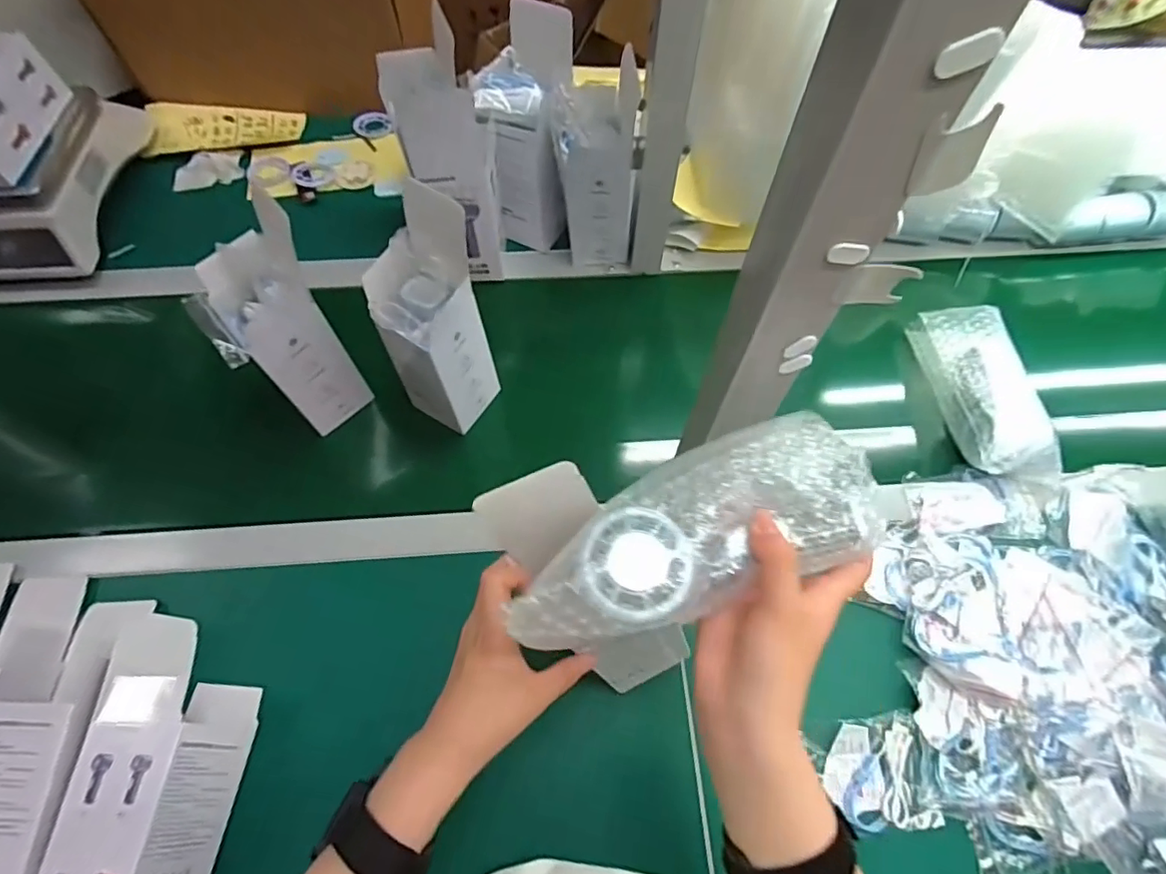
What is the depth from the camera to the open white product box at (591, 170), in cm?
63.7
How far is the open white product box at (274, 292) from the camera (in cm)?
54.9
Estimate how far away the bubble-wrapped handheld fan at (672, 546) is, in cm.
29.8
